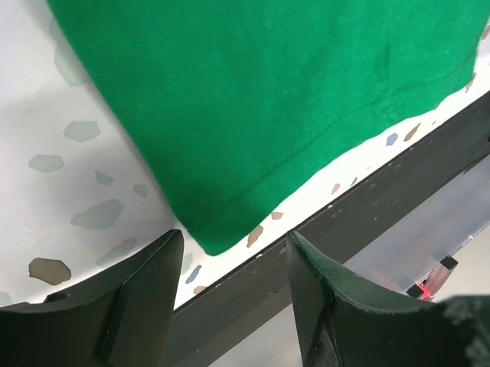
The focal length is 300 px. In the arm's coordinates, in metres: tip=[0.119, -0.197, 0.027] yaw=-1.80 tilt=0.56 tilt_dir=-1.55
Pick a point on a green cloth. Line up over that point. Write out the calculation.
Green cloth: pixel (239, 97)
Going straight down, the gripper lands at: (220, 217)
Error right in the image ~ 0.013 m
Error up in the image ~ 0.063 m
Image right, in the arm's axes = (cos(yaw), sin(yaw)) = (cos(-1.80), sin(-1.80)) = (-0.227, -0.974)
Image up, in the arm's axes = (-sin(yaw), cos(yaw)) = (0.974, -0.227)
Move = error right * image right + error up * image up = 0.013 * (-0.227, -0.974) + 0.063 * (0.974, -0.227) = (0.058, -0.027) m
New position = tip + move = (0.119, -0.197) + (0.058, -0.027) = (0.177, -0.224) m
Distance to move = sqrt(0.058**2 + (-0.027)**2) = 0.064 m
Already lined up (within 0.02 m)? 0.064 >= 0.02, so no
